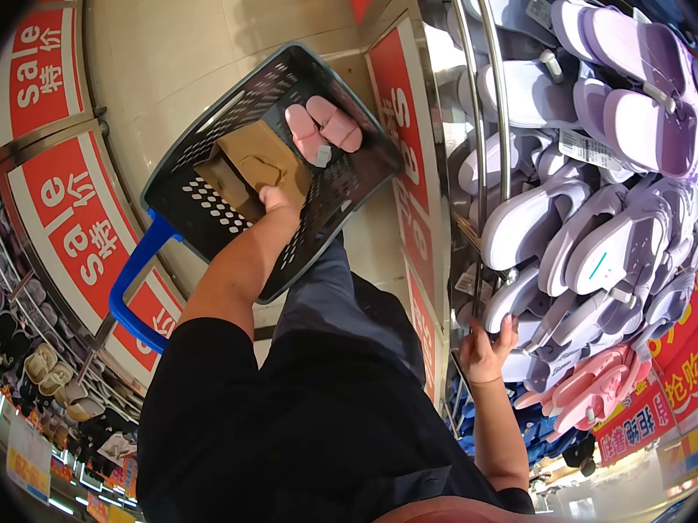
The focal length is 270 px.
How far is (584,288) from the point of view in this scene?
22.0 centimetres

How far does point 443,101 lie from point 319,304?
42.5cm

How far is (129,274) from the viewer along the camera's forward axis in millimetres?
355

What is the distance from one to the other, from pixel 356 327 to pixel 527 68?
530mm

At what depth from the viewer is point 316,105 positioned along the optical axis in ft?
2.588

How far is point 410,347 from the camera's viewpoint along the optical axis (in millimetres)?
621

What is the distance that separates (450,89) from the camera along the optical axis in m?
0.285

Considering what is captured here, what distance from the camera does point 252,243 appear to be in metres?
0.381

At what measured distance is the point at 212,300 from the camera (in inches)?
10.88

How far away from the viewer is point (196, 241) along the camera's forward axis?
510mm

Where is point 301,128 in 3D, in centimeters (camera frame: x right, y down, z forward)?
(-16.7, -45.9, 84.0)

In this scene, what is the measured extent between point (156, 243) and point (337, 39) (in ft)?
3.248

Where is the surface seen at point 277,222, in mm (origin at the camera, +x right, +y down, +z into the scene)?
(-123, -67, 451)

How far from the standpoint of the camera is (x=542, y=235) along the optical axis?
274 millimetres

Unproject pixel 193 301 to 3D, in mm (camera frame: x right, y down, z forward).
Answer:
(-182, 47, 274)
